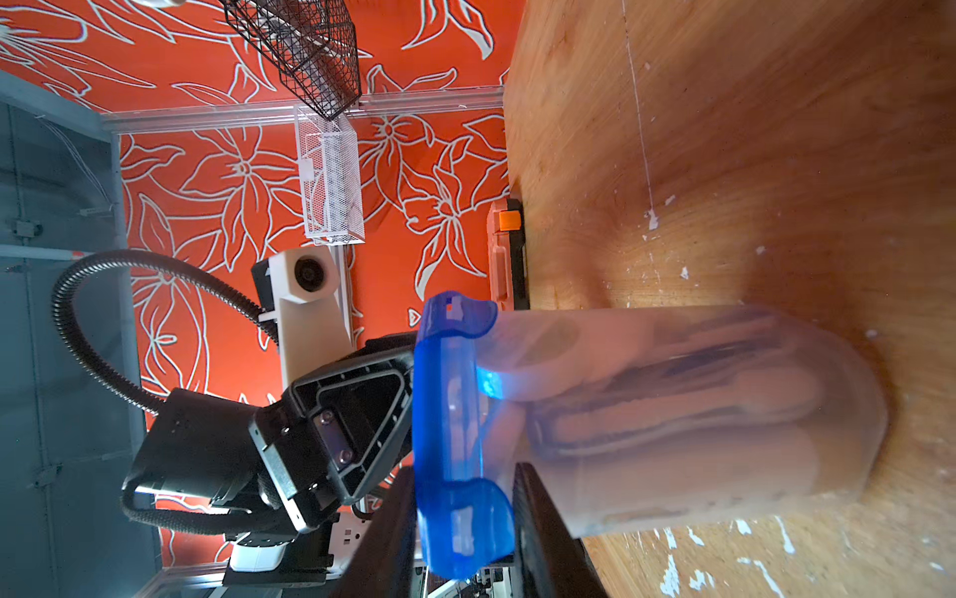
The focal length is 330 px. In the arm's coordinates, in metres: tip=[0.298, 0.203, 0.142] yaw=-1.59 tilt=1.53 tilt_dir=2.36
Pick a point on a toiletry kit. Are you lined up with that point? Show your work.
Toiletry kit: pixel (673, 409)
Going straight down, the gripper lands at: (494, 481)
Error right in the image ≈ -0.016 m (measured in the arm's xy plane; from this camera angle, the point appears right of the landing spot)
Error up in the image ≈ -0.006 m (measured in the arm's xy plane; from this camera angle, the point appears above the landing spot)
Image right, in the arm's axes = (cos(yaw), sin(yaw)) = (cos(-1.59), sin(-1.59)) = (-0.019, -1.000)
Image up, in the arm's axes = (-sin(yaw), cos(yaw)) = (1.000, -0.019)
Move = error right · image right + error up · image up = -0.016 · (-0.019, -1.000) + (-0.006) · (1.000, -0.019) = (-0.006, 0.016) m
New position = tip + move = (0.298, 0.203) + (-0.006, 0.016) = (0.292, 0.219) m
Length of the move = √((-0.006)² + 0.016²) = 0.017 m
Lined up (within 0.02 m)? 0.017 < 0.02, so yes
